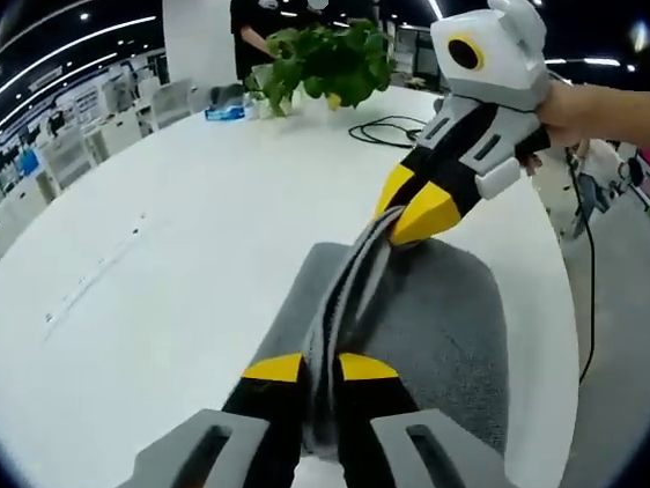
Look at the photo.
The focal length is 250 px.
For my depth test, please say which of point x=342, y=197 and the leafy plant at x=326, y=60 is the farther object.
The leafy plant at x=326, y=60
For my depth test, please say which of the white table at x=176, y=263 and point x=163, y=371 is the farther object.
The white table at x=176, y=263
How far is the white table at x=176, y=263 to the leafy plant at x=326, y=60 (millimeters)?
509 millimeters
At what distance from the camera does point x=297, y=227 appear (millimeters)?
289 millimeters
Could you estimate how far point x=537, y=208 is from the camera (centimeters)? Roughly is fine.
34 centimeters
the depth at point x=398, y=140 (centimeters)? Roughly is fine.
52 centimeters
